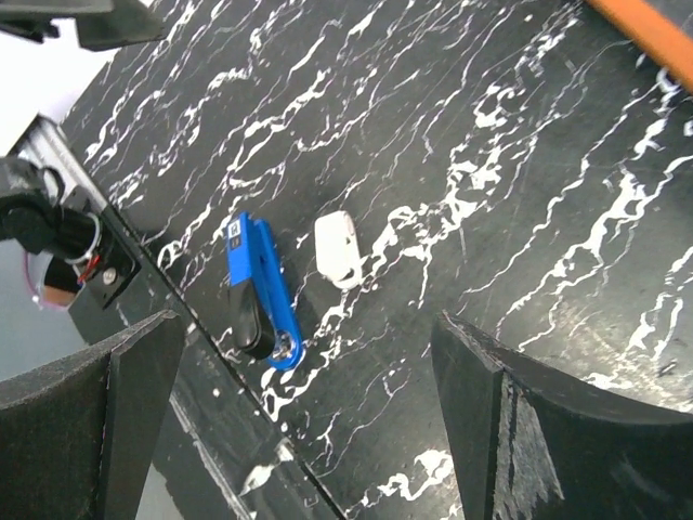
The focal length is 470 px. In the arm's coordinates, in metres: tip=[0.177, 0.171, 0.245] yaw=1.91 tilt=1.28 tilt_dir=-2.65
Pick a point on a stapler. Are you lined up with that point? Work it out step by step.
Stapler: at (261, 313)
Spot straight below the gripper: (465, 390)
Error right in the picture: about -0.147 m
Error up in the picture: about 0.065 m
Picture right, in the arm's axes = (cos(yaw), sin(yaw)) = (cos(1.91), sin(1.91)) = (-0.333, 0.943)
Picture up, in the arm's axes = (-sin(yaw), cos(yaw)) = (-0.943, -0.333)
Move = error right * picture right + error up * picture up = -0.147 * (-0.333, 0.943) + 0.065 * (-0.943, -0.333) = (-0.012, -0.160) m
Goal = tip + move = (0.177, 0.171) + (-0.012, -0.160) = (0.165, 0.011) m
Distance to move = sqrt((-0.012)^2 + (-0.160)^2) = 0.160 m
Lined up (within 0.02 m)? 0.160 >= 0.02, so no
